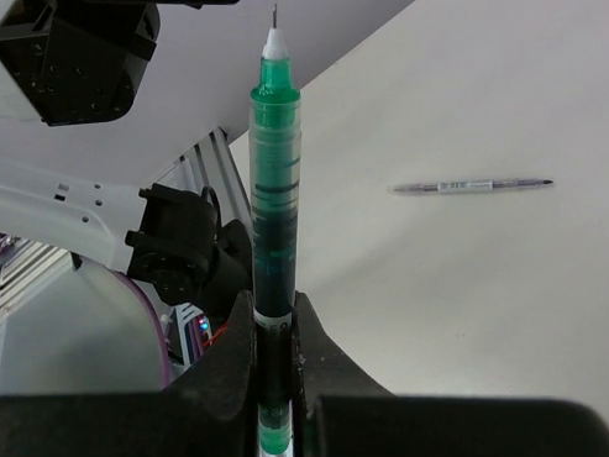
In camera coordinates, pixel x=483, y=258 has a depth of 39.5 cm.
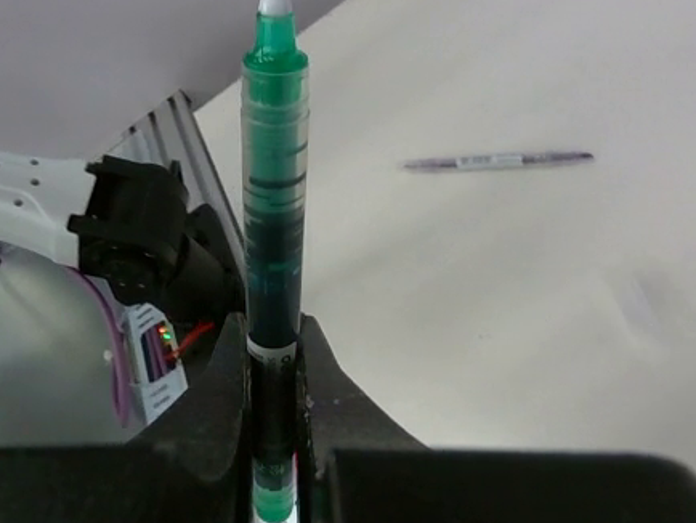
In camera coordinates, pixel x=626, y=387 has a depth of 36.3 cm.
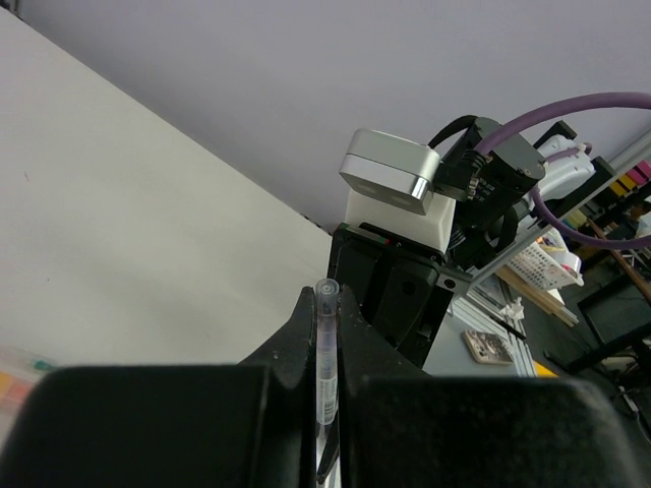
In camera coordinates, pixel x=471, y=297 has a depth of 100.3 cm.
